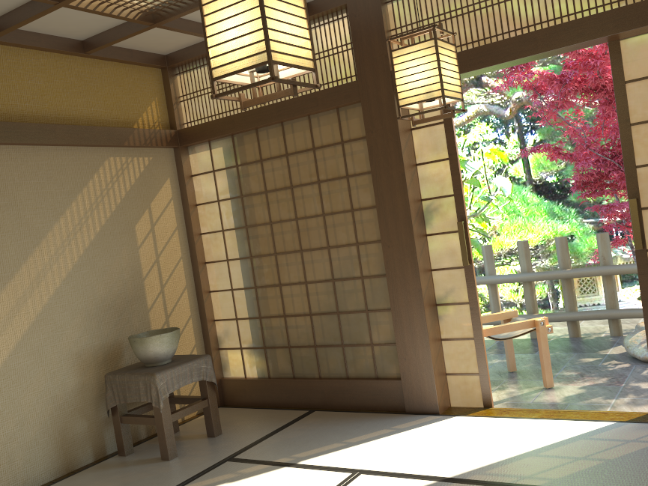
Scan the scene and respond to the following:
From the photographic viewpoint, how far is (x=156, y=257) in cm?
538

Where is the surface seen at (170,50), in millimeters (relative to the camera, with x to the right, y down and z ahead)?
(-1255, -1575, 5486)

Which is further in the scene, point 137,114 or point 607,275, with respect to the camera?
point 607,275

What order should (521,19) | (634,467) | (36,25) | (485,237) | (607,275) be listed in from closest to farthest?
(634,467)
(521,19)
(36,25)
(607,275)
(485,237)

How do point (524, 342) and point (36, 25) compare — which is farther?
point (524, 342)

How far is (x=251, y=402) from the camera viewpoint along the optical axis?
18.2 feet

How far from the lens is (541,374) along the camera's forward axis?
5519mm

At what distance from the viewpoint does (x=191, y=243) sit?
566cm

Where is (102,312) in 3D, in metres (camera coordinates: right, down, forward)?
(-1.62, 0.51, 4.90)

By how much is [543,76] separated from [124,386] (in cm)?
463

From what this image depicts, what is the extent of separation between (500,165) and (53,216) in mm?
7230

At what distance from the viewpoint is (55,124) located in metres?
4.67

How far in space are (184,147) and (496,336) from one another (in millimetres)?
3013

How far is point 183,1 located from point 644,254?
327 centimetres

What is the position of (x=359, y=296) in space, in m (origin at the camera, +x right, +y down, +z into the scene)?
(0.27, 0.40, 4.90)

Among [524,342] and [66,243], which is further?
[524,342]

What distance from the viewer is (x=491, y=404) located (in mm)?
4523

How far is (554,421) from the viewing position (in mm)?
4034

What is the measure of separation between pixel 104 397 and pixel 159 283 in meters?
0.99

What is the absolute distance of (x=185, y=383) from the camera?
4.61 m

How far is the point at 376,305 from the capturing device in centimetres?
483

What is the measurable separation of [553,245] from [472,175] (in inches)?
64.0

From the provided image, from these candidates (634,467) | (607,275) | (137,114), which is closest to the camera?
(634,467)
